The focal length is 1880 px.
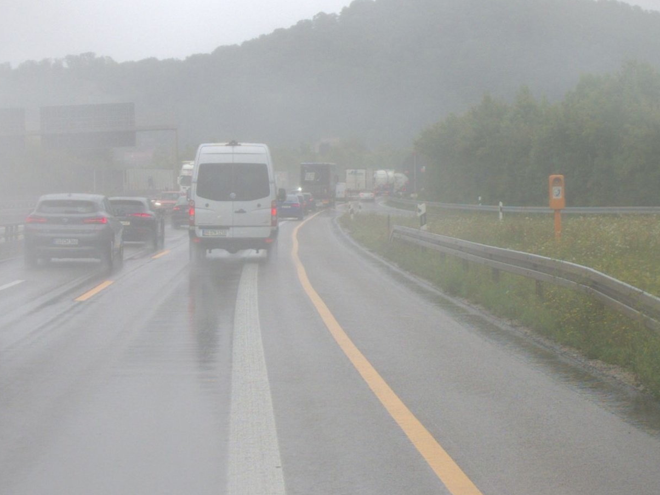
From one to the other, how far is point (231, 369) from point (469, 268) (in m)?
11.3

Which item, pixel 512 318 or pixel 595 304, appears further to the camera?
pixel 512 318

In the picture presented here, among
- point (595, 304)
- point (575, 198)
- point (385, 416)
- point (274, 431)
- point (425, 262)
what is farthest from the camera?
point (575, 198)

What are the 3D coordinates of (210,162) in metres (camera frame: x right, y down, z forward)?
(-2.56, -1.81, 40.22)

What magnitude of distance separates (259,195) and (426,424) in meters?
27.9

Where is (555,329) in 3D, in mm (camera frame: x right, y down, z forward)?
(2552, 927, 21435)

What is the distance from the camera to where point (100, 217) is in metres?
37.4

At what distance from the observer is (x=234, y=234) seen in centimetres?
4021

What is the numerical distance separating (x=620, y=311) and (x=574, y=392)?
559cm

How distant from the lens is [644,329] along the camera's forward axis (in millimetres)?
17201

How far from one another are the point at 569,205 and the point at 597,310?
27877 millimetres

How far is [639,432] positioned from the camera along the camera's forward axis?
12050 mm

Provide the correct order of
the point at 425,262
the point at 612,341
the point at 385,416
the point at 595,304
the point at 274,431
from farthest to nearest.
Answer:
the point at 425,262, the point at 595,304, the point at 612,341, the point at 385,416, the point at 274,431

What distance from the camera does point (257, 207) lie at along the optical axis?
40231 mm

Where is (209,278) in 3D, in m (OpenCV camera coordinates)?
(-2.59, 0.66, 40.22)

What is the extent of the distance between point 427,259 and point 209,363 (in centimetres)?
526

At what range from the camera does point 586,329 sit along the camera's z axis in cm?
1869

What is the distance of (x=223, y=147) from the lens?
40257 mm

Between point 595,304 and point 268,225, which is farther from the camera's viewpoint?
point 268,225

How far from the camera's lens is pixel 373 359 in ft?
56.5

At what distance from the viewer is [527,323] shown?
2268 centimetres

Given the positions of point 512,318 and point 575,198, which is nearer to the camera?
point 512,318

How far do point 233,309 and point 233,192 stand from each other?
2487 mm
